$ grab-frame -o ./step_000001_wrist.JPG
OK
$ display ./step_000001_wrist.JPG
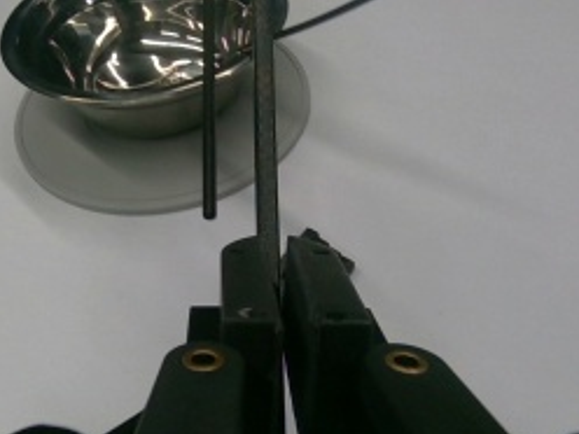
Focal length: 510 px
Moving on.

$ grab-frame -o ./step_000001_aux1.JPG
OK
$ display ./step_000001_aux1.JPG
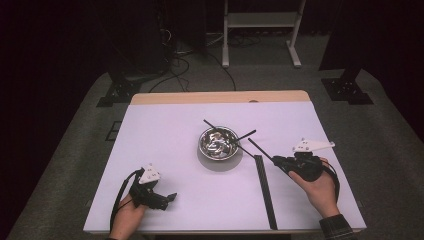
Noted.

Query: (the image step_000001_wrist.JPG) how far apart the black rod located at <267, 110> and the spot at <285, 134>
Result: approx. 13.0 cm
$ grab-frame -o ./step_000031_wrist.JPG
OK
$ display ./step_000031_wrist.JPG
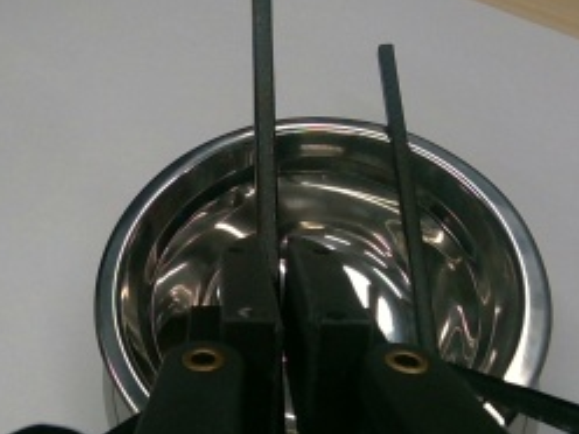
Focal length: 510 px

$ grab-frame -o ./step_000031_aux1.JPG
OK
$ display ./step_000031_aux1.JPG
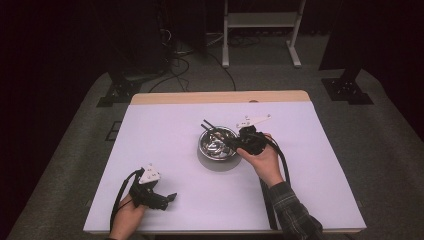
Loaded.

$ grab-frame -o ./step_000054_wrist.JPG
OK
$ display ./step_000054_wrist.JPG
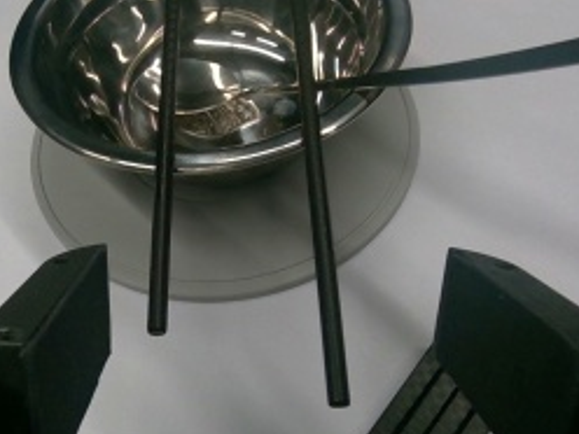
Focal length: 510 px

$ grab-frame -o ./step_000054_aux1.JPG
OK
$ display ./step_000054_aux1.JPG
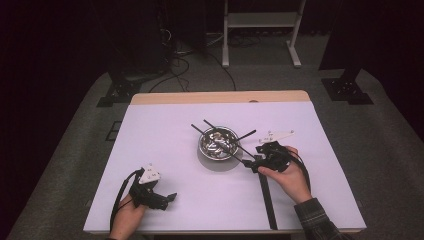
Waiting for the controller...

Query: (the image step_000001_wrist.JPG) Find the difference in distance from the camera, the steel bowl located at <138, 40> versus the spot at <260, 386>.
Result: approx. 20.7 cm
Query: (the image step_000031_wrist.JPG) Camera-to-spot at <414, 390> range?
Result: approx. 6.4 cm
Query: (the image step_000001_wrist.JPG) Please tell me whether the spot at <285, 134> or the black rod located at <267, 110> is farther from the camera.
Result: the spot at <285, 134>
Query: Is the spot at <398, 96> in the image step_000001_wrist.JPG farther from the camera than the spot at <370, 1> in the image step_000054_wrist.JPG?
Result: yes
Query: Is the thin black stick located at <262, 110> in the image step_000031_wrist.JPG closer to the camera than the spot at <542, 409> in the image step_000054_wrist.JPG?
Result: no
